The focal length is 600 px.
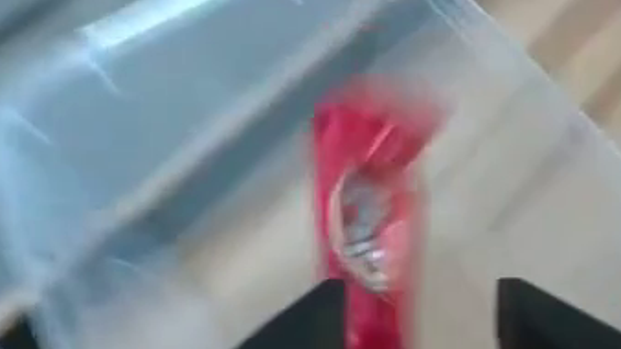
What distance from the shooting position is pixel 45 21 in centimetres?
179.1

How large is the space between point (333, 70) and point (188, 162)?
0.371 feet

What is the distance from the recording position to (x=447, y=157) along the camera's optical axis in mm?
364

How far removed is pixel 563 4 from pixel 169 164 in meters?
0.289

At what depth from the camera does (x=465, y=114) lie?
377 millimetres

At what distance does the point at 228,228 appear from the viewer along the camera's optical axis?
0.364 m

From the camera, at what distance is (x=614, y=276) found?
31.2 cm

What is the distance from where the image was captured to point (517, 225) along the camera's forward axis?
33.6cm

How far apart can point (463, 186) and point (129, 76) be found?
195 mm

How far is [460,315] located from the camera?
31.7 cm

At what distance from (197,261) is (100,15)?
1.586m

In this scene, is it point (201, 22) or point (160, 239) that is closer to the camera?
point (201, 22)

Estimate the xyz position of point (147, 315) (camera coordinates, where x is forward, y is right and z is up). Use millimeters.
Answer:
(346, -91, -80)

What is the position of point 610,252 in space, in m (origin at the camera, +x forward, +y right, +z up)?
(0.320, 0.171, -0.044)

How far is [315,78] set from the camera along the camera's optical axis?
39.9 cm

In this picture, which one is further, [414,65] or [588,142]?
[414,65]
